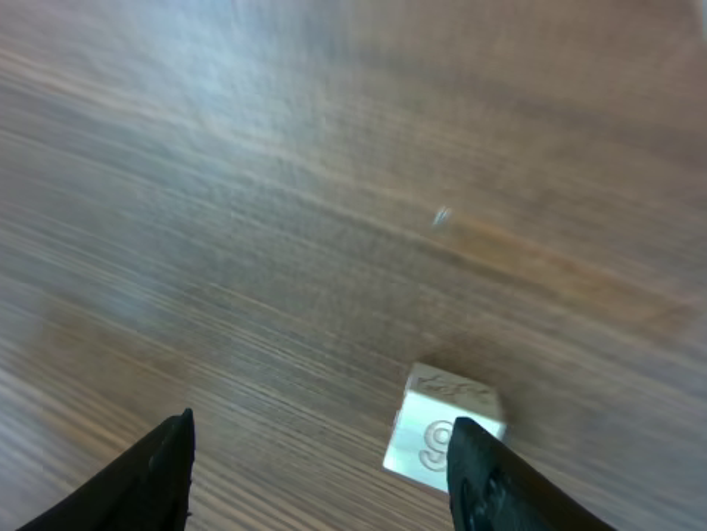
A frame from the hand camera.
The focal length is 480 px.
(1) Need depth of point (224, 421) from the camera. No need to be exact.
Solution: About 8 inches.
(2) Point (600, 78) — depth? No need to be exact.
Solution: About 6 inches.
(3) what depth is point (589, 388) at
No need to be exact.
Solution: About 7 inches.
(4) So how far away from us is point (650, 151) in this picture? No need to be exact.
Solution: About 6 inches.
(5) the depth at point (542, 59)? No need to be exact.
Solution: About 6 inches.
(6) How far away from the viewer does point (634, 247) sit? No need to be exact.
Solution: About 6 inches.
